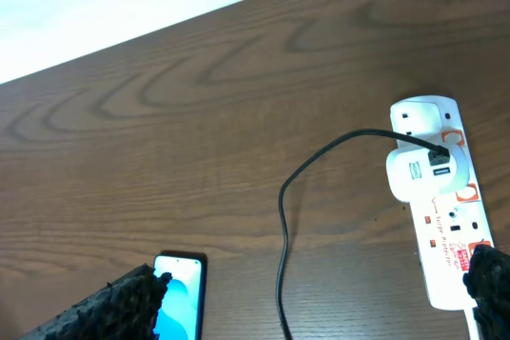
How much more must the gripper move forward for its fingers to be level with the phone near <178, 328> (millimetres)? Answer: Along the gripper's pointing direction, the phone near <178, 328> lies ahead of the fingertips by 185 mm.
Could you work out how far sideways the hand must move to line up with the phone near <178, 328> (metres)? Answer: Taken left-right from the claw, the phone near <178, 328> is located 0.150 m to the left.
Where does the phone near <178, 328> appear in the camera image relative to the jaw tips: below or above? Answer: In the camera image, the phone near <178, 328> is below the jaw tips.
